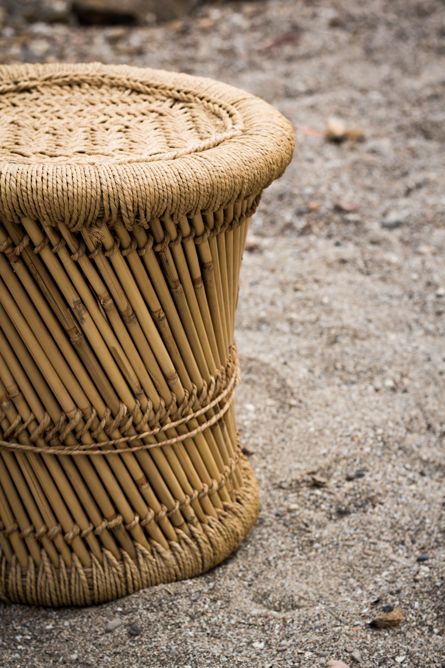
The surface at column 13, row 88 from the bamboo cane at column 113, row 378, distance?
A: 44.6 inches
B: 20.1 inches
C: 13.5 inches
D: 30.0 inches
Answer: C
The surface at column 201, row 462 and the surface at column 246, row 515: distance?
A: 4.1 inches
B: 16.7 inches
C: 10.5 inches
D: 6.6 inches
Answer: A
So how far away from us is the bamboo cane at column 113, row 378 in this picture?
A: 50.1 inches
B: 32.7 inches
Answer: B
the camera and the surface at column 69, row 327 less than 50 inches apart?
A: No
B: Yes
Answer: B
Give me the depth of the surface at column 246, row 515.
A: 39.4 inches
B: 70.7 inches
Answer: A
How far into the scene is the surface at column 201, row 462, counting from the camera?
A: 36.8 inches
B: 61.2 inches
Answer: A
